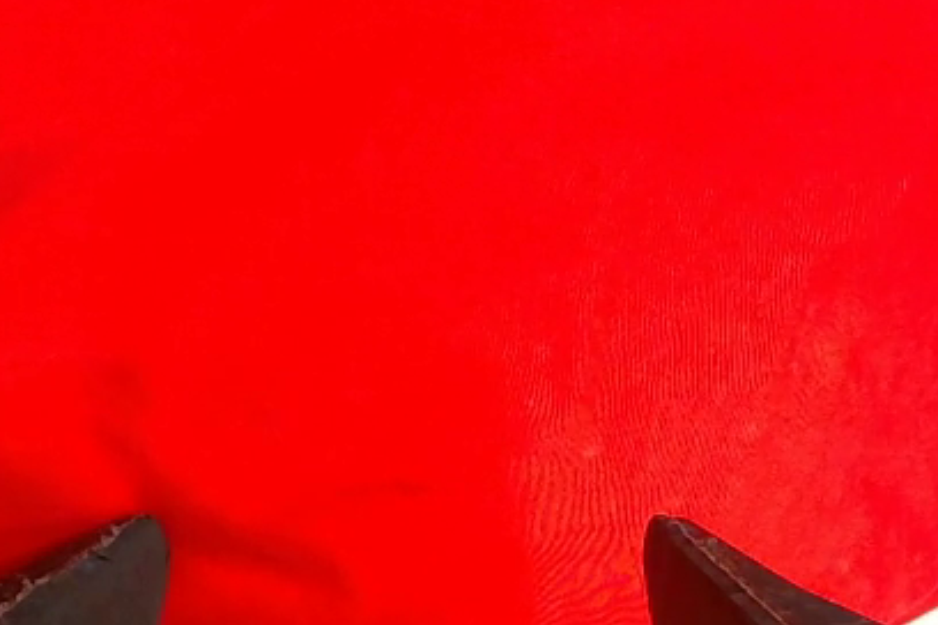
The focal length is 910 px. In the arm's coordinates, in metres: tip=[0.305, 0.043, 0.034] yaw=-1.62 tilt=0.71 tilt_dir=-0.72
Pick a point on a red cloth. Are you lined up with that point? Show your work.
Red cloth: pixel (396, 233)
Spot straight below the gripper: (361, 506)
Gap right in the image ≈ 0.007 m
Gap up in the image ≈ 0.047 m
Image right, in the arm's axes = (cos(yaw), sin(yaw)) = (cos(-1.62), sin(-1.62)) = (-0.049, -0.999)
Image up, in the arm's axes = (-sin(yaw), cos(yaw)) = (0.999, -0.049)
Move = gap right * image right + gap up * image up = 0.007 * (-0.049, -0.999) + 0.047 * (0.999, -0.049) = (0.047, -0.009) m
Target = tip + move = (0.305, 0.043) + (0.047, -0.009) = (0.352, 0.034) m
Distance to move = sqrt(0.047^2 + (-0.009)^2) = 0.048 m
Lined up (within 0.02 m)? 0.048 >= 0.02, so no
